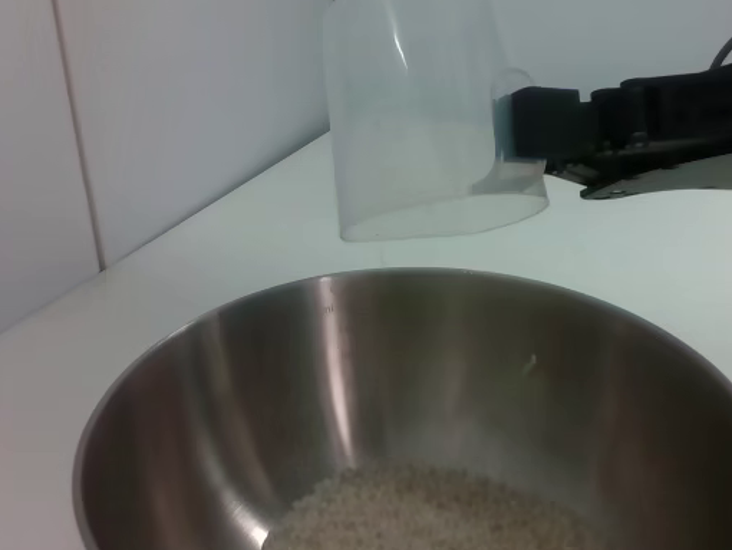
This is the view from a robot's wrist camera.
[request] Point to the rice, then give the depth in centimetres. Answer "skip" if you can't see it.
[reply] [445, 536], 36cm
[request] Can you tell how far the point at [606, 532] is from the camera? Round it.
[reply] 35cm
